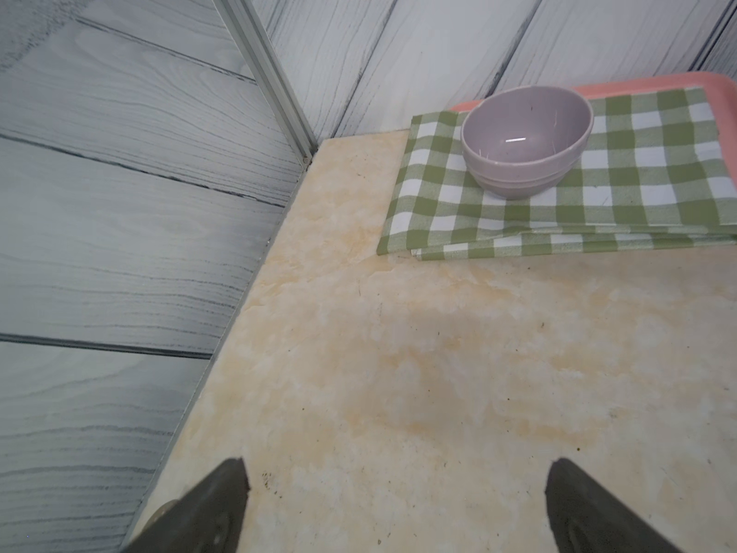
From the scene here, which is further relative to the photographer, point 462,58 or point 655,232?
point 462,58

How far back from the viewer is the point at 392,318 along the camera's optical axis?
0.942 ft

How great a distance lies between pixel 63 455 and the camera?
279mm

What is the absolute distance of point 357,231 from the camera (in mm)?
362

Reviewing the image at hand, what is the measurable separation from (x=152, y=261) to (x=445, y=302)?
0.315m

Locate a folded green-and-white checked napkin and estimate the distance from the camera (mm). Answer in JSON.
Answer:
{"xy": [603, 191], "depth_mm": 273}

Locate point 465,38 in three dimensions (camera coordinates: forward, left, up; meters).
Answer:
(0.358, -0.112, 0.254)

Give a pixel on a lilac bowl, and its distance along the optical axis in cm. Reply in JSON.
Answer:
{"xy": [527, 139], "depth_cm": 31.7}

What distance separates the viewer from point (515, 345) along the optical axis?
0.241m

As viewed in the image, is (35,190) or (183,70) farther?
(183,70)

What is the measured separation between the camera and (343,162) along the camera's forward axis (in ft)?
1.469

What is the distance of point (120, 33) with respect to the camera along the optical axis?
1.095 feet

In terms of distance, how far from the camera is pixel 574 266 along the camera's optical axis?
26.0 cm

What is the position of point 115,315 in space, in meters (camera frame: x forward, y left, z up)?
(0.318, 0.250, -0.037)

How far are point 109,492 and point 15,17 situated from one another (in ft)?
1.303

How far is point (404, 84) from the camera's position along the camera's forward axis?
40.9cm

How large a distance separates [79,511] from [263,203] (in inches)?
14.34

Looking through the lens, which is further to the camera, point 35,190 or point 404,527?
point 35,190

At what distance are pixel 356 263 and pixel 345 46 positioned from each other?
0.849 ft
